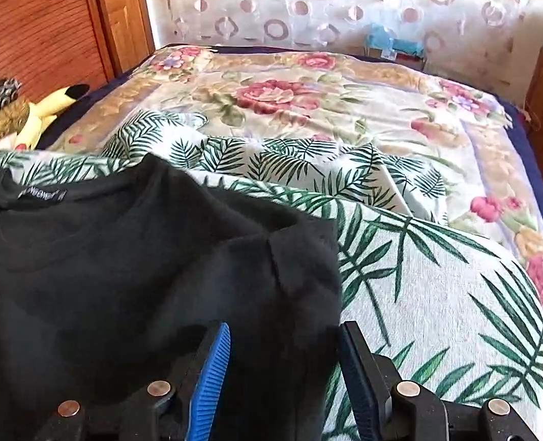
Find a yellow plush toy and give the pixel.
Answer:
(51, 106)

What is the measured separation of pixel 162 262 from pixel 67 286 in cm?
5.5

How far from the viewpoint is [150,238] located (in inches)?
5.87

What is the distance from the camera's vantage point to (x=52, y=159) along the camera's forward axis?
0.20m

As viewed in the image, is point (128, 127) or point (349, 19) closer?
point (128, 127)

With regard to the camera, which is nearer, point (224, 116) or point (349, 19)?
point (224, 116)

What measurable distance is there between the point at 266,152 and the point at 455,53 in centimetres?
153.6

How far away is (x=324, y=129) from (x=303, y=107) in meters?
0.12

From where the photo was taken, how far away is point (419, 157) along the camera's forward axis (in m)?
0.60

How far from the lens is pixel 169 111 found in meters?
0.76

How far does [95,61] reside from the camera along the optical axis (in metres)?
0.95

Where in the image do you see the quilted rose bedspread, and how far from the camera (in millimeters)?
(285, 96), 785 millimeters

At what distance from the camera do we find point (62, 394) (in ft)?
0.33

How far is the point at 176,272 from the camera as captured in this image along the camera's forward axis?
13.6cm

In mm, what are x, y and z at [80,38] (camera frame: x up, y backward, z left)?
(669, -842, 689)

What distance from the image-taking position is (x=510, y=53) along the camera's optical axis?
115.4 centimetres

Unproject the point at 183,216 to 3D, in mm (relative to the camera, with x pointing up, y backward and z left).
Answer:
(3, -156, 45)

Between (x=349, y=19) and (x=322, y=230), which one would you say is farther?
(x=349, y=19)

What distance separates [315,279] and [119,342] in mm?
91
